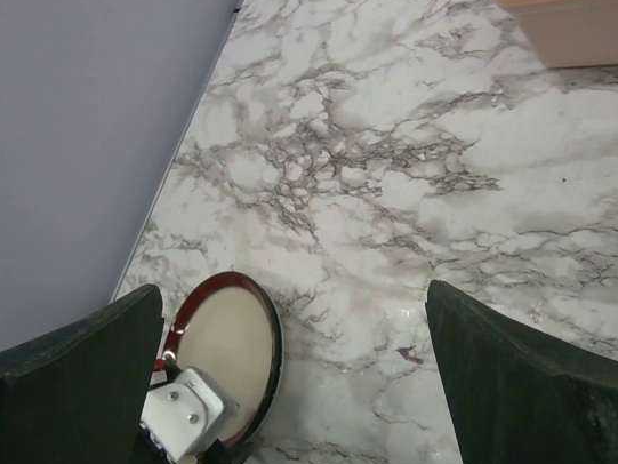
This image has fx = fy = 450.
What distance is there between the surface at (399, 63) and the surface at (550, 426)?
50.9 cm.
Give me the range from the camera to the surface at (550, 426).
7.2 cm.
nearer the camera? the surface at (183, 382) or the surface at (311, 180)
The surface at (183, 382).
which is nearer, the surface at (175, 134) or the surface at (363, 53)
The surface at (363, 53).
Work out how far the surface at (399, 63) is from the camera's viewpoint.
52.2 cm.
